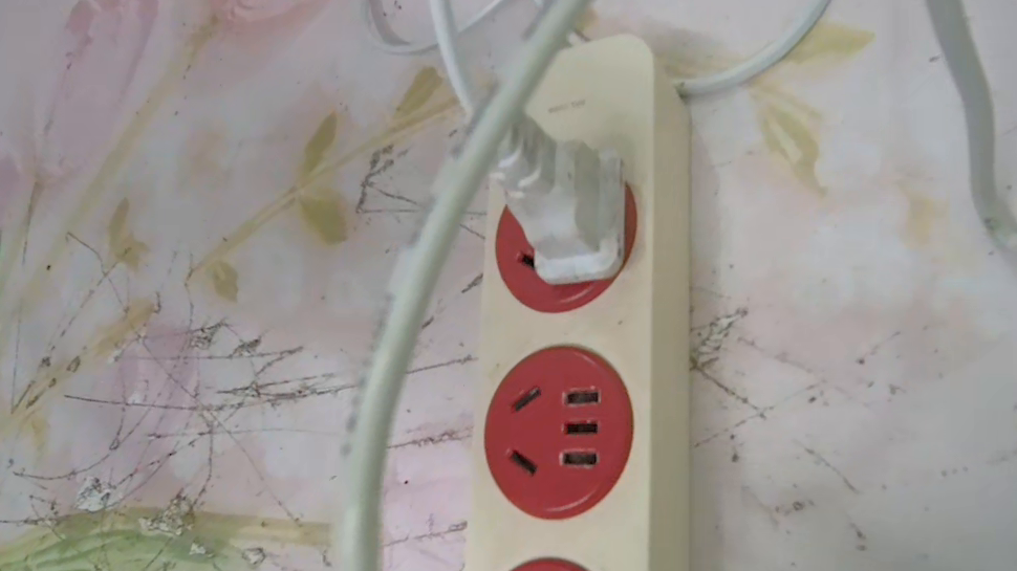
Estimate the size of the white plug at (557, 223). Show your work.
Real size ≈ 3.0 cm
Opposite edges: (557, 140), (557, 284)
Size in pixels = 284 - 140 = 144 px
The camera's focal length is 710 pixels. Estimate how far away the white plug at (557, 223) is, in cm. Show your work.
Distance from the camera = focal length · real size / size in pixels = 710 · 3.0 / 144 = 14.8 cm
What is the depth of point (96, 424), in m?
0.284
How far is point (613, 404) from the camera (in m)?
0.154
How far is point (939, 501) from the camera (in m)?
0.151
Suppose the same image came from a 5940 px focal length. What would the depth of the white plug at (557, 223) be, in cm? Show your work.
Distance from the camera = focal length · real size / size in pixels = 5940 · 3.0 / 144 = 123.8 cm
